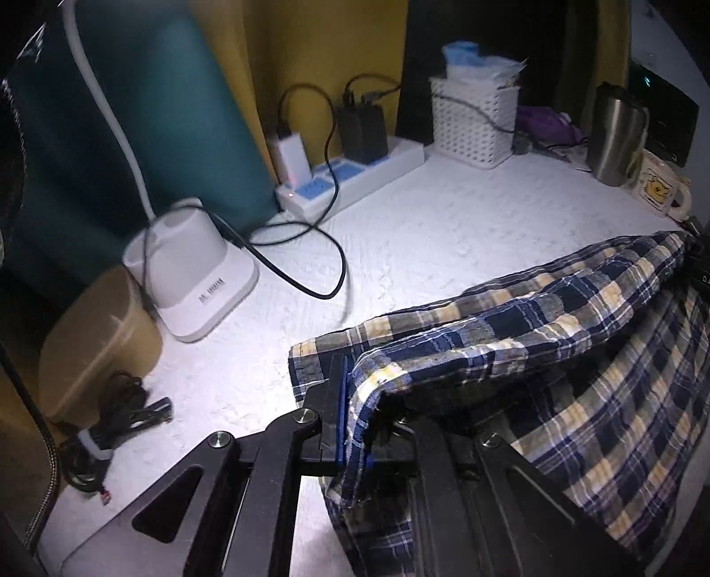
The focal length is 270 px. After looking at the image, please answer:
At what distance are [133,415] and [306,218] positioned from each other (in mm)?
240

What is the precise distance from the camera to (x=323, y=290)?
0.215 metres

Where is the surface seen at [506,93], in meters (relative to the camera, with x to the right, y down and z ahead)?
(0.184, -0.239, 0.221)

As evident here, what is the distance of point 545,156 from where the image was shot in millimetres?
308

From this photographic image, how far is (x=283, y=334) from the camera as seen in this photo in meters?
0.194

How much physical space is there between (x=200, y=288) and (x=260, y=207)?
0.103 meters

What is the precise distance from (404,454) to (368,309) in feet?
0.446

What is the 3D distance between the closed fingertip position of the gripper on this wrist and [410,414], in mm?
54

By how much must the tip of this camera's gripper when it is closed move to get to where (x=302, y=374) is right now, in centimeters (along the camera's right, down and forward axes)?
(-3.2, 1.7, 3.5)

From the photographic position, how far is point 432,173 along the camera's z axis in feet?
0.996

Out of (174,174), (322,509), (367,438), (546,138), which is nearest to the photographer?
(367,438)

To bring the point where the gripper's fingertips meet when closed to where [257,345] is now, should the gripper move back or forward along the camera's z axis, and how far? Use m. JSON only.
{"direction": "forward", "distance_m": 0.060}

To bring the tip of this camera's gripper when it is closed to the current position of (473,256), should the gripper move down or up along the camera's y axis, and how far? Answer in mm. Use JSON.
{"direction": "up", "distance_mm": 66}

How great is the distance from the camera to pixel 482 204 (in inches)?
10.13

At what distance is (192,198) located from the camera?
0.202m

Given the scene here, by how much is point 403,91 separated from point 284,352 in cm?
33.5

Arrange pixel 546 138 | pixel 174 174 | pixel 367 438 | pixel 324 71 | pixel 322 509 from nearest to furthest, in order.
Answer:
1. pixel 367 438
2. pixel 322 509
3. pixel 174 174
4. pixel 324 71
5. pixel 546 138

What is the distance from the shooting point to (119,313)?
0.507 ft

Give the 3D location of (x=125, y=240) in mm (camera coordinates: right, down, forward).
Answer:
(-213, -49, 185)

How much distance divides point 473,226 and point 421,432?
221 mm

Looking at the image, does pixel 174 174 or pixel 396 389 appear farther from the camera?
pixel 174 174

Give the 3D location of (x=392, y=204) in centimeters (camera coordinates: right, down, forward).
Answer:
(4.1, -9.2, 27.3)

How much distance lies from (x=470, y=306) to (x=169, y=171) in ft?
0.832

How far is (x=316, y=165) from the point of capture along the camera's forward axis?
28.5 centimetres

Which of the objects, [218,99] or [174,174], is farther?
[174,174]

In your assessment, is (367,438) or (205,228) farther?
(205,228)

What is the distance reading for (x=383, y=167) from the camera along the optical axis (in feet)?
0.930
